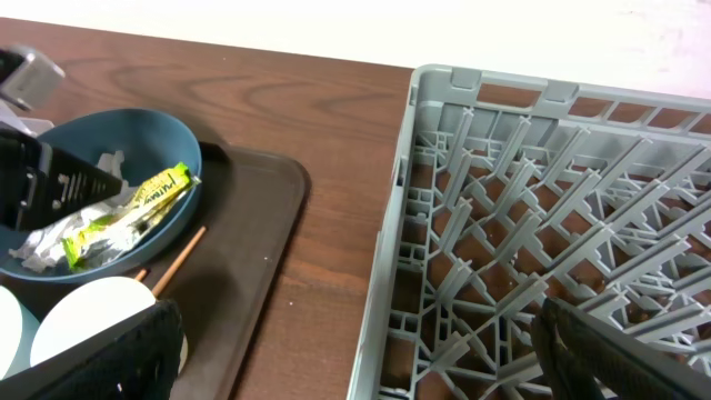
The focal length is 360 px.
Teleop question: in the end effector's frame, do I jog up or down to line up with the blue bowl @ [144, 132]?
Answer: down
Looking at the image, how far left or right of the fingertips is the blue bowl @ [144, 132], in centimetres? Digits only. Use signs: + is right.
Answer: -24
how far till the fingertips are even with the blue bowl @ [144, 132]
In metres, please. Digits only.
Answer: 0.33
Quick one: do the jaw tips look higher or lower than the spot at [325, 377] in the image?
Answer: higher
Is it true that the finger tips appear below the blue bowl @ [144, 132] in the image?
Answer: yes
